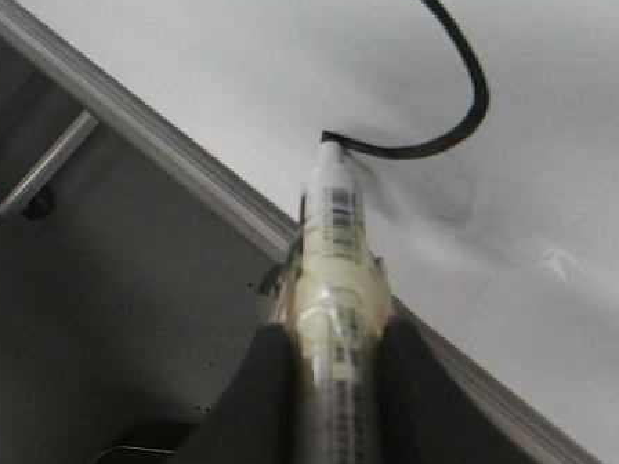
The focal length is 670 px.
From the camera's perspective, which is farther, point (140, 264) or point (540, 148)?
point (140, 264)

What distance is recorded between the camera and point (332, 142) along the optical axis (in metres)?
0.168

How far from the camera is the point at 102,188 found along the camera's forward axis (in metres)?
1.156

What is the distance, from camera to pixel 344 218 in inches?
5.49

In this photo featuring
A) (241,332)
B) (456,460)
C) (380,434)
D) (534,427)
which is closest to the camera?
(456,460)

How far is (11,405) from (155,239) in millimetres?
336

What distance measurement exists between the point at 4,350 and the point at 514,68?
1.157m

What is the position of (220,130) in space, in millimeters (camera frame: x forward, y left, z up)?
(200, 26, 30)

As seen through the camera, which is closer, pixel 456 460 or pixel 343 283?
pixel 456 460

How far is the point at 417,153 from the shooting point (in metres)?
0.157

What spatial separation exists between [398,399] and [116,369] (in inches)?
41.89

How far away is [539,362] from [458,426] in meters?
0.097

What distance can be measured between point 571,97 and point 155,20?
0.390ft

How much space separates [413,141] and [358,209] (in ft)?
0.079

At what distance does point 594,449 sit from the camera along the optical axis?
0.574 feet

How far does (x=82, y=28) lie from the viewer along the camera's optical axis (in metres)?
0.215

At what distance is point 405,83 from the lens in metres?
0.148

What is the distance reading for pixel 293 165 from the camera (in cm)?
18.8

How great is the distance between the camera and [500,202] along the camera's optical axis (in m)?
0.149

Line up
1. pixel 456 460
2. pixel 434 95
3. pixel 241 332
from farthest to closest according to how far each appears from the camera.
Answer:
1. pixel 241 332
2. pixel 434 95
3. pixel 456 460

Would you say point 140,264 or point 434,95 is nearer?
point 434,95

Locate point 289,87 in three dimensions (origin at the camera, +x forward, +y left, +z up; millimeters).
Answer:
(172, 5, 37)

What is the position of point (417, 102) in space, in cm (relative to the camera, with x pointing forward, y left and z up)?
(14.9, -2.4, 2.9)
